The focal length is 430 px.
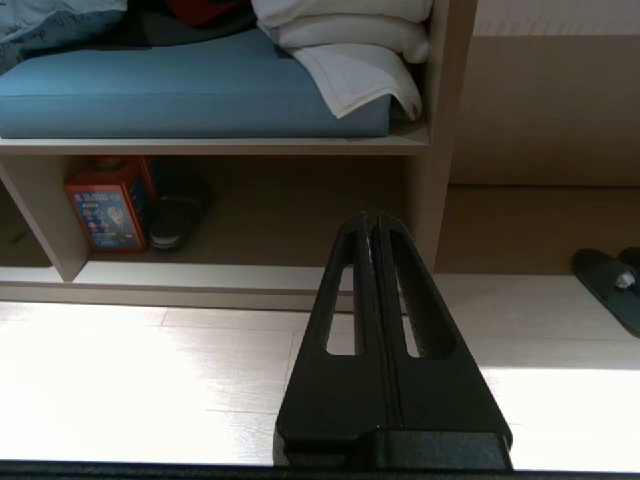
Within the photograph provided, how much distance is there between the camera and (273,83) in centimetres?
73.4

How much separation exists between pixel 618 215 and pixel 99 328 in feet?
4.573

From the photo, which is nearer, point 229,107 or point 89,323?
point 229,107

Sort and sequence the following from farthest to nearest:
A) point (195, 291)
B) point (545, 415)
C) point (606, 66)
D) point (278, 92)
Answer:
point (606, 66) → point (195, 291) → point (545, 415) → point (278, 92)

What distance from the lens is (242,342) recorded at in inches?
38.07

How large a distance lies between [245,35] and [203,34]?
8.5 centimetres

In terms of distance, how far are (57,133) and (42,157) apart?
174 millimetres

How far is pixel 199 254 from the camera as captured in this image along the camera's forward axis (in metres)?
1.079

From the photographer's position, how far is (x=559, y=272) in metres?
1.061

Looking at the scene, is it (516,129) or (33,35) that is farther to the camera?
(516,129)

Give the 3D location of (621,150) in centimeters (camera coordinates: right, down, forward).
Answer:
(87.1, -26.0, 122.8)

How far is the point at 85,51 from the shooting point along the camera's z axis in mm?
855

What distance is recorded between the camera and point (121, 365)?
94.0 cm

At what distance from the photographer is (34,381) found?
3.029ft

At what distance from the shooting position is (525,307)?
988mm

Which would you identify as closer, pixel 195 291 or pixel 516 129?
pixel 195 291

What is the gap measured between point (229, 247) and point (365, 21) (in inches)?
23.85

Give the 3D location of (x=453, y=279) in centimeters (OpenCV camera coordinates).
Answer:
(33.2, 9.6, 106.8)

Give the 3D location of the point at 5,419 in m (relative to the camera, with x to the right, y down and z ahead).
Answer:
(-0.619, 0.353, 0.864)

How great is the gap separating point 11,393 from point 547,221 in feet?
4.456

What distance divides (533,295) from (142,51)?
995 millimetres

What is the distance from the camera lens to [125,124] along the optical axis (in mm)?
773

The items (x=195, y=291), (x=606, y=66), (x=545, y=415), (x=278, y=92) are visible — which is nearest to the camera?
(x=278, y=92)
